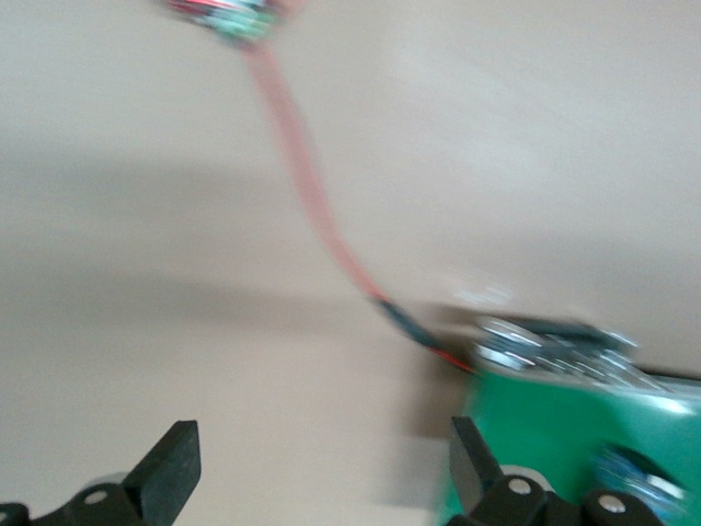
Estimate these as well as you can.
The surface at 645,41 appears at a camera distance of twenty-eight centimetres.
The estimated depth of the surface at 254,372 from the camera is thirty-two centimetres.
Relative to the camera, the surface at 299,459 sits at a depth of thirty-five centimetres.
The 3D distance between the surface at 681,43 and the surface at 410,209 comes to twenty-one centimetres.
In terms of distance to the camera, between the surface at 671,361 and the surface at 681,43 the larger belongs to the surface at 671,361.
Looking at the surface at 348,510 and the surface at 410,209, what sits nearer the lens is the surface at 410,209.
